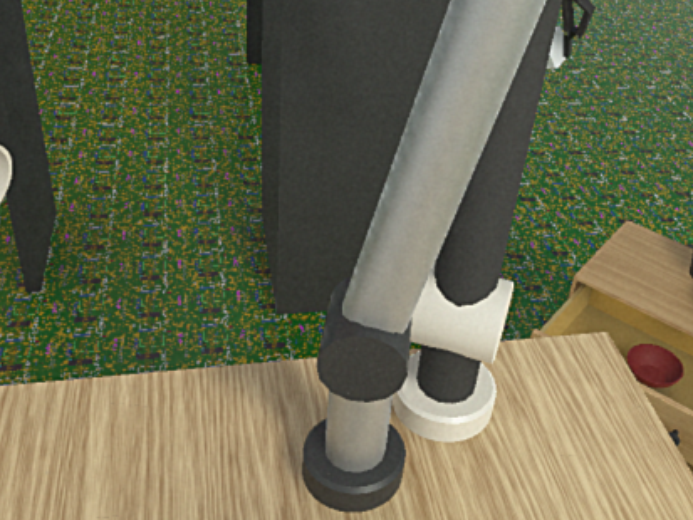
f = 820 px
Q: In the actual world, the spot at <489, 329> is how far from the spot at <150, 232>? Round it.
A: 187 centimetres.
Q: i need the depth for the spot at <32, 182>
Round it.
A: 217 centimetres.
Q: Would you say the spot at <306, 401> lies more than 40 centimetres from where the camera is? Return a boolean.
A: True
